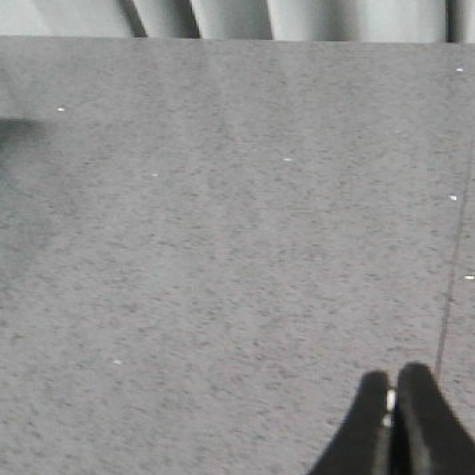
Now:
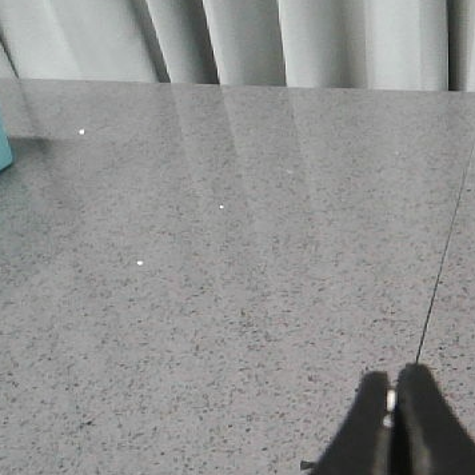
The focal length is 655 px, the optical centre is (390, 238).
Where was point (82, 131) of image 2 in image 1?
[61, 108]
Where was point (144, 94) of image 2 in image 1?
[121, 54]
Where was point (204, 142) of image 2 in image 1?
[193, 120]
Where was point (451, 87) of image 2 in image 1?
[450, 37]
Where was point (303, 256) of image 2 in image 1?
[311, 270]
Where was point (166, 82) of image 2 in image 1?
[142, 36]
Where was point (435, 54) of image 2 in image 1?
[431, 4]
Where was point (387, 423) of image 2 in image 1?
on the gripper
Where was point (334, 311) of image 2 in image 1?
[347, 339]
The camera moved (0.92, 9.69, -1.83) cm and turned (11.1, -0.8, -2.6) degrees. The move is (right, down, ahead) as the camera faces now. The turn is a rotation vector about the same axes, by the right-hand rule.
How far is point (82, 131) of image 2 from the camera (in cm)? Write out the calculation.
In image 1: (61, 108)
Lens distortion: small
With the camera's turn undone = (61, 108) rotated by (-11.1, 0.8, 2.6) degrees = (82, 223)
Shift in y = 223 - 131 = 92 px
Pixels from centre = 223 - 238 = -15 px
Depth = (focal length * move down - pixels from centre * move ahead) / shift = (655 * 9.69 - (-15) * (-1.83)) / 92 = (6346.95 - 27.45) / 92 = 6319.5 / 92 = 68.7 cm
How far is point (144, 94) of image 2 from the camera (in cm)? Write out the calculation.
In image 1: (121, 54)
Lens distortion: small
With the camera's turn undone = (121, 54) rotated by (-11.1, 0.8, 2.6) degrees = (146, 175)
Shift in y = 175 - 94 = 81 px
Pixels from centre = 175 - 238 = -63 px
Depth = (focal length * move down - pixels from centre * move ahead) / shift = (655 * 9.69 - (-63) * (-1.83)) / 81 = (6346.95 - 115.29) / 81 = 6231.66 / 81 = 76.9 cm
